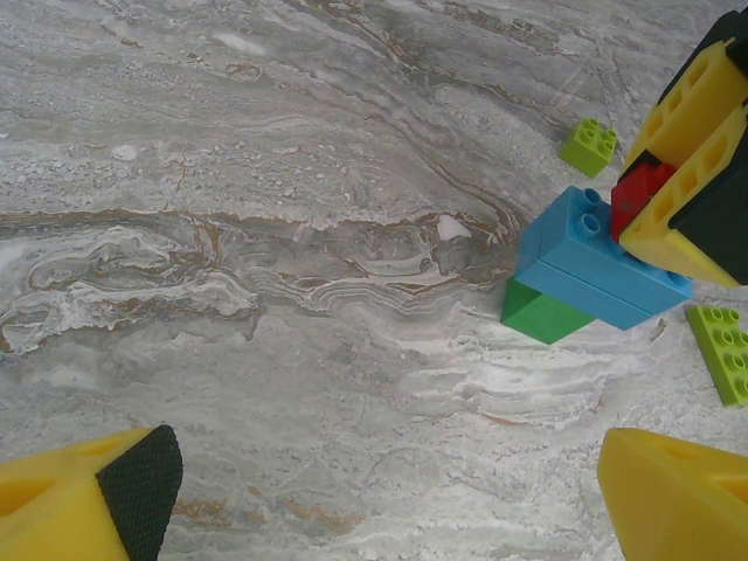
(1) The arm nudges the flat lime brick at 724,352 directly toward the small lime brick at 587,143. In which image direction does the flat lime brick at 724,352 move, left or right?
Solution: left
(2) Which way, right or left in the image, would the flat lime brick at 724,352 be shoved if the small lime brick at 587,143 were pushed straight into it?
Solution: right
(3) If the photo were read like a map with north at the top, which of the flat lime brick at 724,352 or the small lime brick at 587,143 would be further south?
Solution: the flat lime brick
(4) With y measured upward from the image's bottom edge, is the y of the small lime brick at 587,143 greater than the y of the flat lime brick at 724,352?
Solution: yes
